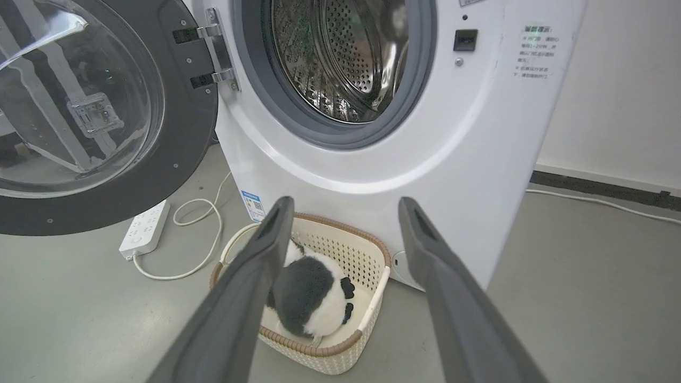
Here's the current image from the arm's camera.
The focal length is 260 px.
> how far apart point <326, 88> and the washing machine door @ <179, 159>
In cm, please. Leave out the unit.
38.0
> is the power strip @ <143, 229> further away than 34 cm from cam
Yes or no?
Yes.
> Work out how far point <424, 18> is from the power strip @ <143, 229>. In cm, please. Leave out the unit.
92.8
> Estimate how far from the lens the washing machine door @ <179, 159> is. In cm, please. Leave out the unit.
48.7
